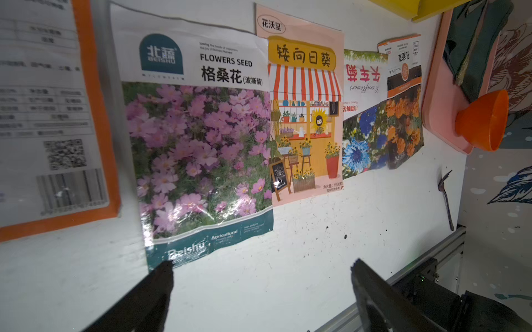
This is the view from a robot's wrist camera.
Q1. Next target the sunflower-shop bag at (304, 115): what gripper-frame move gets the fingertips there?
A. 0.045 meters right; 0.040 meters down; 0.135 meters forward
B. 0.045 meters right; 0.040 meters up; 0.135 meters forward
C. 0.045 meters left; 0.040 meters up; 0.135 meters forward
D. 0.045 meters left; 0.040 meters down; 0.135 meters forward
A1. B.

Q2. up or down in the cam view to aim at the pink-flower bag at (198, 150)
A. down
B. up
A2. B.

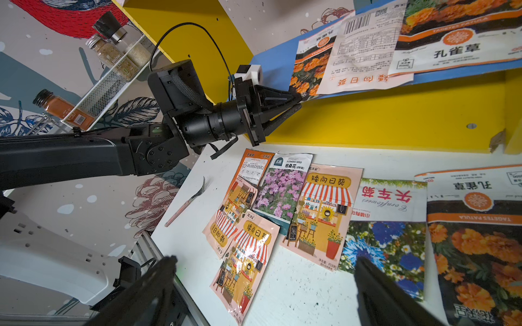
Q3. Next target the seed bag at (308, 67): what gripper-frame move gets the fingertips there?
A. 0.082 meters left; 0.081 meters down; 0.313 meters forward
B. 0.082 meters left; 0.081 meters up; 0.313 meters forward
C. 0.082 meters right; 0.081 meters down; 0.313 meters forward
D. 0.082 meters right; 0.081 meters up; 0.313 meters forward
A3. D.

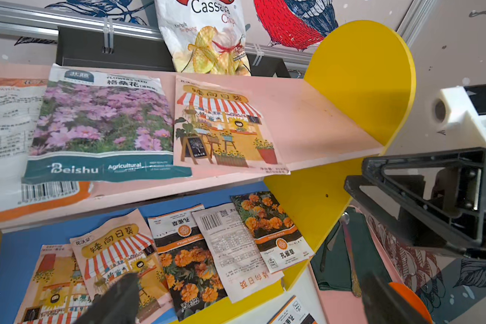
Q4. Next target the blue board at (11, 288): what gripper-frame move gets the fingertips there?
A. 0.321 meters right; 0.230 meters down; 0.153 meters forward
B. 0.321 meters right; 0.230 meters up; 0.153 meters forward
C. 0.321 meters left; 0.230 meters down; 0.153 meters forward
D. 0.321 meters left; 0.230 meters up; 0.153 meters forward
A4. C.

